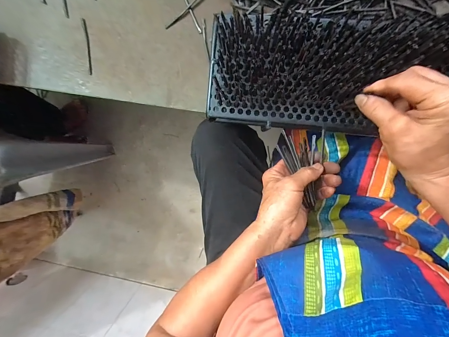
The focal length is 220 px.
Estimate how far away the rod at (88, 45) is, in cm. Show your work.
Edge pixels: (83, 18), (91, 75)
Physical size: about 10.4 cm
Size in the image = sqrt((91 - 83)^2 + (75 - 18)^2) = 58 px
Distance = focal length * physical size / size in the image = 220 * 10.4 / 58 = 39.4 cm
